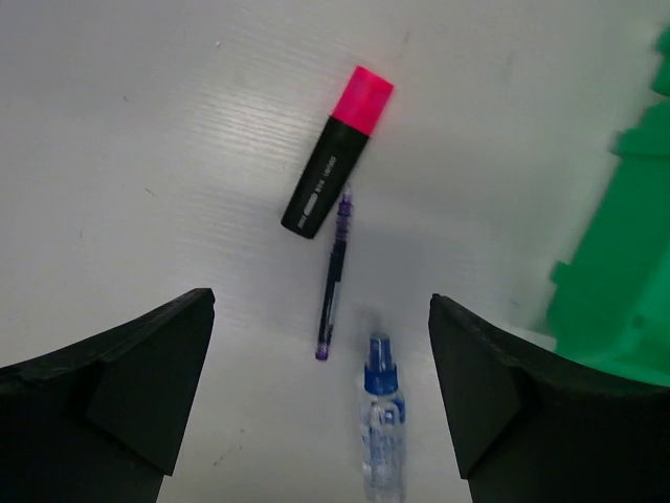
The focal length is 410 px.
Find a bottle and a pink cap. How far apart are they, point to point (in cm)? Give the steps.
Bottle: pixel (382, 408), depth: about 28.1 cm
Pink cap: pixel (359, 109), depth: about 23.5 cm
Gap in the image plane: about 18.9 cm
Depth gap = 28.1 - 23.5 = 4.6 cm
Distance = sqrt(gap in the image plane^2 + depth gap^2) = sqrt(18.9^2 + 4.6^2) = 19.5 cm
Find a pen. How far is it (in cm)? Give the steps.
Location: (336, 264)
Edge pixels: (321, 360), (348, 187)
Span in pixels = sqrt((348 - 321)^2 + (360 - 187)^2) = 175 px
Real span: about 11.9 cm
Depth = focal length * real span / span in pixels = 410 * 11.9 / 175 = 27.9 cm
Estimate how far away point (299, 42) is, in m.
0.242
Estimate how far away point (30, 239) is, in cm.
26.8
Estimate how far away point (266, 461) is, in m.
0.312
